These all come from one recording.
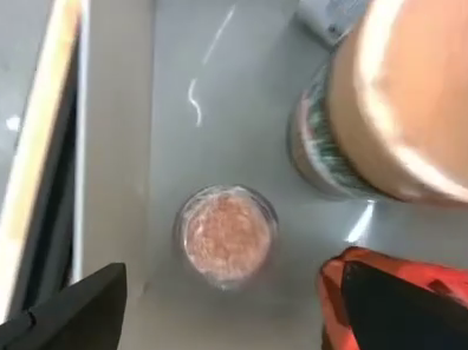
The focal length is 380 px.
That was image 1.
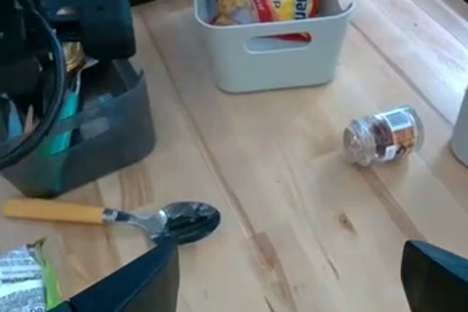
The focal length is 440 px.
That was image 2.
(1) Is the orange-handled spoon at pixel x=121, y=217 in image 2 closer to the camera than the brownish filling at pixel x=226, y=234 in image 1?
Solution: No.
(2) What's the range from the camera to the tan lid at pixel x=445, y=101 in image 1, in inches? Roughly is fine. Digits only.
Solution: 3
